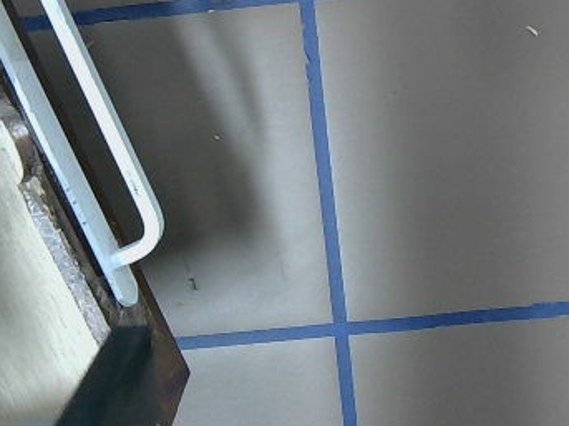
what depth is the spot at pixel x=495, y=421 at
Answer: 56.8 centimeters
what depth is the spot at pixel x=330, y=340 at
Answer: 56.1 centimeters
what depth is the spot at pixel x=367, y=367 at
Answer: 56.4 centimeters
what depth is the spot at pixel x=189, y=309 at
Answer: 56.3 centimeters
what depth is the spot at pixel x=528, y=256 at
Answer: 53.4 centimeters
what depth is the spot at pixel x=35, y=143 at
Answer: 36.7 centimeters
